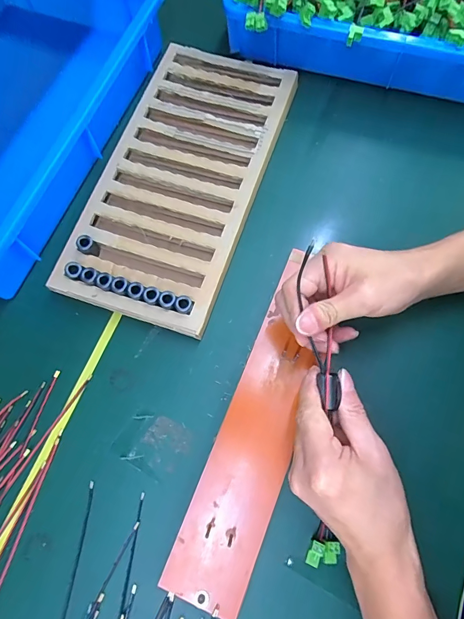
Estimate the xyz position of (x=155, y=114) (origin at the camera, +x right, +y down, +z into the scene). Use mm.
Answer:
(-93, -237, 463)

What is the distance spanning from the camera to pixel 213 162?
442mm

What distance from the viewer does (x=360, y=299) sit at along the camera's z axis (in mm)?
300

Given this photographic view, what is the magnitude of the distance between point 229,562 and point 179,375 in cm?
17.2

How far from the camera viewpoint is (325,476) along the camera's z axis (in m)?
0.27

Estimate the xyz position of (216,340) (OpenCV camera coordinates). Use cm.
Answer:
(-1.7, 3.2, 40.0)

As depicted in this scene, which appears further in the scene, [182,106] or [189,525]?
[182,106]

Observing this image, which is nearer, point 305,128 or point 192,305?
point 192,305

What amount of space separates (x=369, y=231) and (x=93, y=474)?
0.39 m

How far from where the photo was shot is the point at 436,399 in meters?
0.40

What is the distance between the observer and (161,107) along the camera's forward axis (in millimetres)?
462

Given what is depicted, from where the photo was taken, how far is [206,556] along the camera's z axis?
0.33m

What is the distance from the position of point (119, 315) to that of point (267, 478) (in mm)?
222

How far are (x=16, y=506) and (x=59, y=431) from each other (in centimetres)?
7.3

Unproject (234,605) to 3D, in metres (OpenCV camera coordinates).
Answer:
(0.002, 0.249, 0.320)

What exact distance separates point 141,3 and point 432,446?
1.984 feet

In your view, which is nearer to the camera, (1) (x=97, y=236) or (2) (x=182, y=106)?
(1) (x=97, y=236)

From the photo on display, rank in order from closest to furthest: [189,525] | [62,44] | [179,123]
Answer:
[189,525] → [179,123] → [62,44]

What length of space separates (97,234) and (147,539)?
0.31 metres

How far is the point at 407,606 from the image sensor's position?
0.26 metres

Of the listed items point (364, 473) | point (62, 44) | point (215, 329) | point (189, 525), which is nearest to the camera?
point (364, 473)

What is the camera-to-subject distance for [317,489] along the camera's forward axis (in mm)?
266

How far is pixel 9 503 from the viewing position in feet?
1.18
